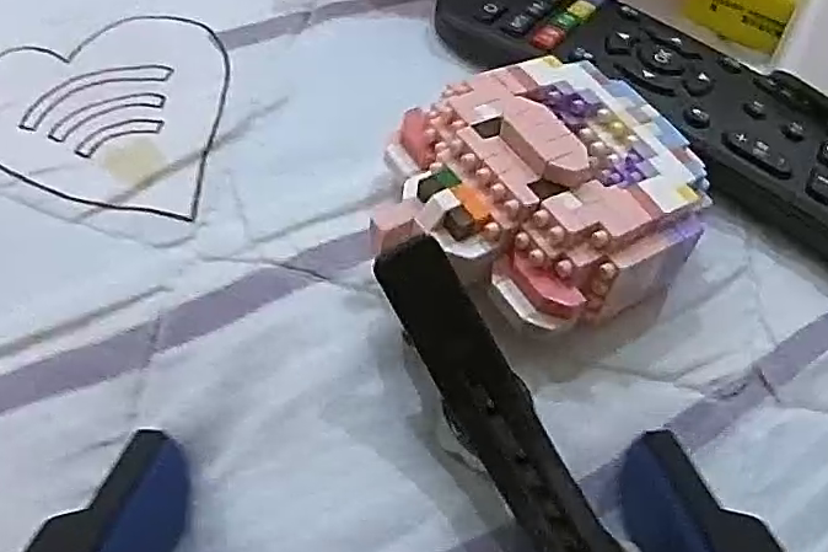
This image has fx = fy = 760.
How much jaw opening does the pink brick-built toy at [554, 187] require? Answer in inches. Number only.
2.3
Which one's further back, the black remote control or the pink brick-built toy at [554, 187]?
black remote control
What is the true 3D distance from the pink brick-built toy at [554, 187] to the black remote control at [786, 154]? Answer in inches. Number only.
2.5
